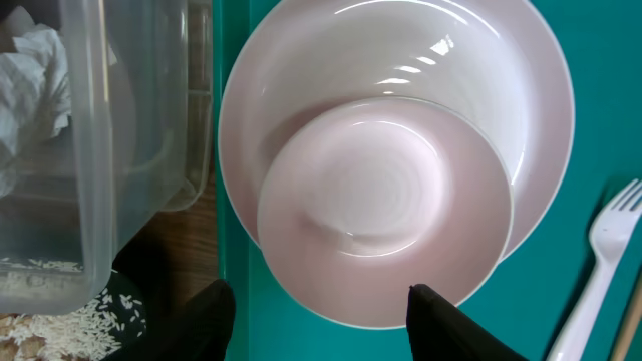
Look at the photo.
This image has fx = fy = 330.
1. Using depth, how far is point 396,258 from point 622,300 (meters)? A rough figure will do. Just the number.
0.16
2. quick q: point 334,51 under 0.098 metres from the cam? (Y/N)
N
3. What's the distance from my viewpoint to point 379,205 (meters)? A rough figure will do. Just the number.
0.20
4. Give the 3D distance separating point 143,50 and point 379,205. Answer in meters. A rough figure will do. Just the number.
0.16
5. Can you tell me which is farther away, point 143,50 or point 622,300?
point 622,300
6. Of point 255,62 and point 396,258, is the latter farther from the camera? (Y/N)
Y
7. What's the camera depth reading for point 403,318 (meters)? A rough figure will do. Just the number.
0.18
